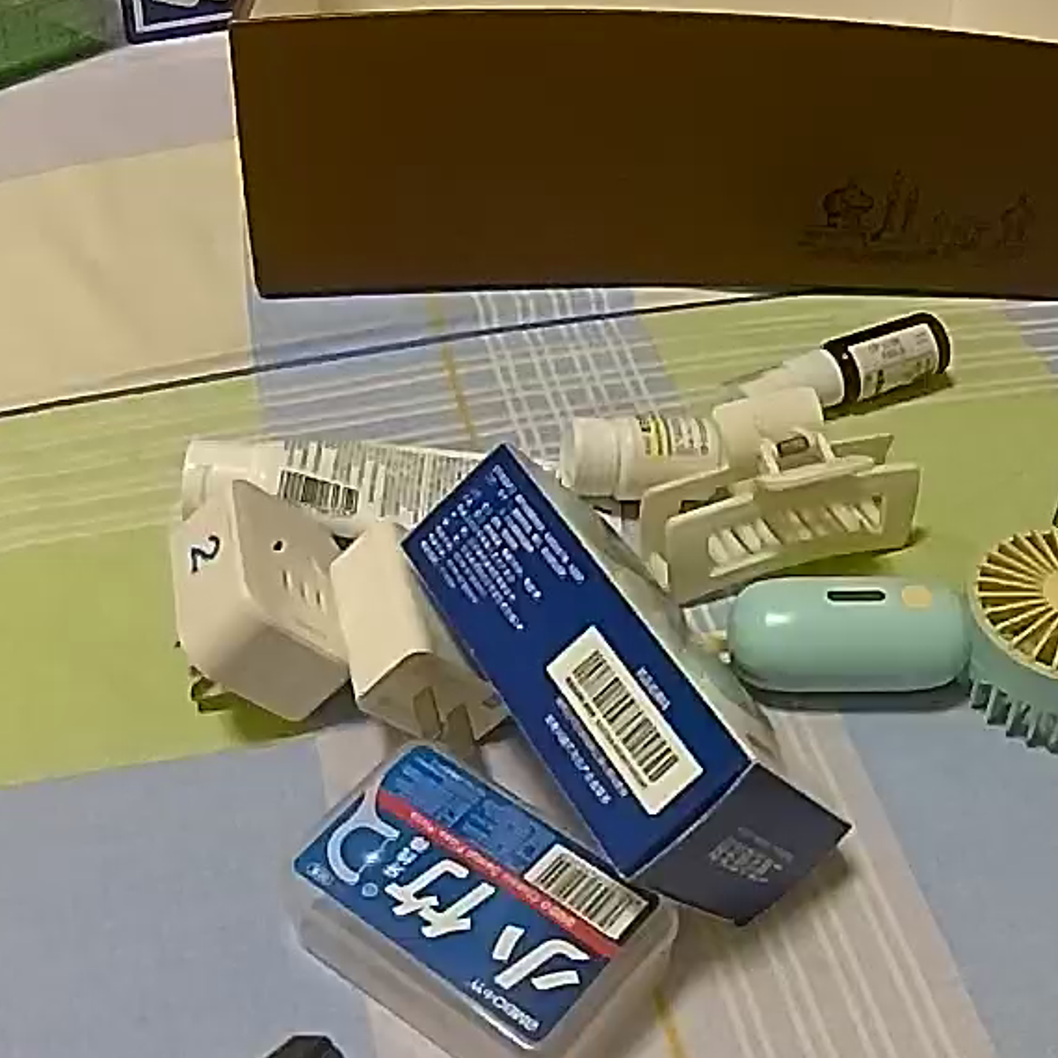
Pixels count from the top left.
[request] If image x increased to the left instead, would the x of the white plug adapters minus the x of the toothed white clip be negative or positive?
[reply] Positive
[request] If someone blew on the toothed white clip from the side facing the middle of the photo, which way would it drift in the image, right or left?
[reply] Right
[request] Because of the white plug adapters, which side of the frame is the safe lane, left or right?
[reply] Right
